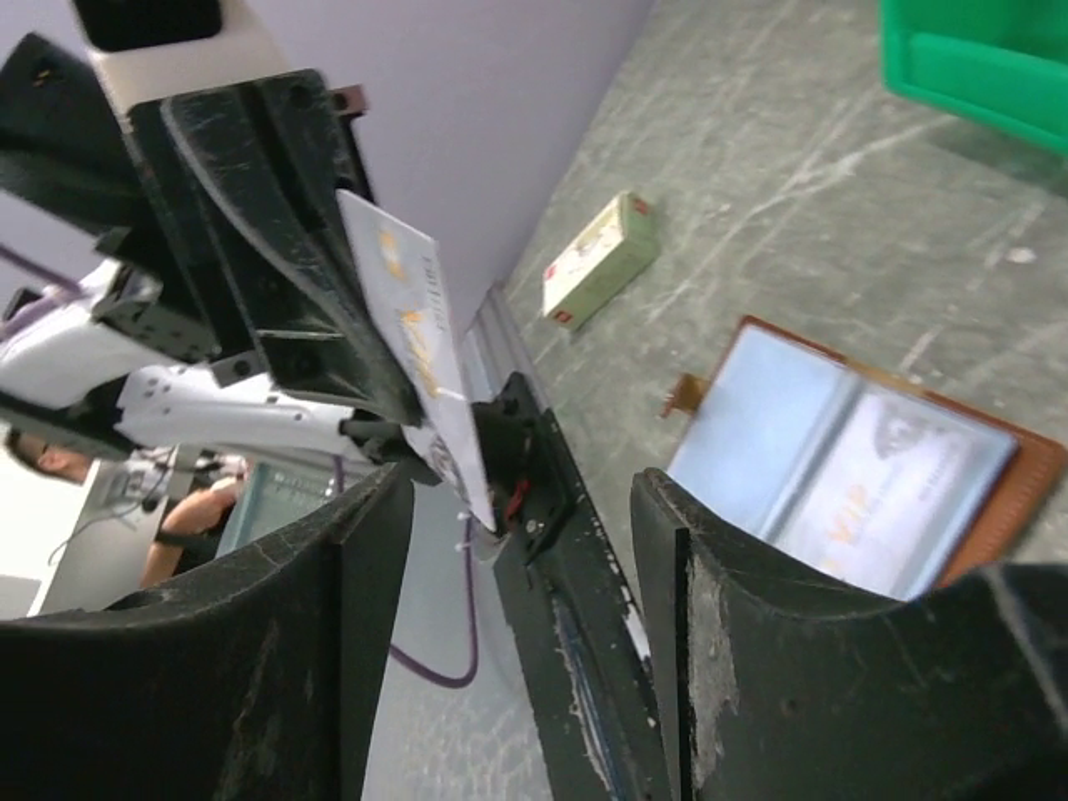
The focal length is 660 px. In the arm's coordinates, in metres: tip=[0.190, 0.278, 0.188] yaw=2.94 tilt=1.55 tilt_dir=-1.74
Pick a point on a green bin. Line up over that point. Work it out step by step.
Green bin: at (980, 59)
Where the gripper would land: (986, 609)
Error right in the picture ≈ 0.096 m
Error up in the picture ≈ 0.171 m
Picture right, in the arm's axes = (cos(yaw), sin(yaw)) = (cos(2.94), sin(2.94)) = (-0.980, 0.200)
Picture up, in the arm's axes = (-sin(yaw), cos(yaw)) = (-0.200, -0.980)
Move = error right × picture right + error up × picture up = 0.096 × (-0.980, 0.200) + 0.171 × (-0.200, -0.980) = (-0.128, -0.148) m
Goal = tip + move = (0.190, 0.278) + (-0.128, -0.148) = (0.062, 0.130) m
Length of the move = √((-0.128)² + (-0.148)²) = 0.196 m
Lined up to begin with (within 0.02 m)? 0.196 ≥ 0.02, so no
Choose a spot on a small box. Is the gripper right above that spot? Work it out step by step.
Small box: at (618, 246)
Where the gripper would land: (986, 609)
Error right in the picture ≈ -0.132 m
Error up in the picture ≈ 0.303 m
Picture right, in the arm's axes = (cos(yaw), sin(yaw)) = (cos(2.94), sin(2.94)) = (-0.980, 0.200)
Picture up, in the arm's axes = (-sin(yaw), cos(yaw)) = (-0.200, -0.980)
Move = error right × picture right + error up × picture up = -0.132 × (-0.980, 0.200) + 0.303 × (-0.200, -0.980) = (0.069, -0.323) m
Goal = tip + move = (0.190, 0.278) + (0.069, -0.323) = (0.259, -0.045) m
Length of the move = √(0.069² + (-0.323)²) = 0.330 m
Lined up (within 0.02 m)? 0.330 ≥ 0.02, so no
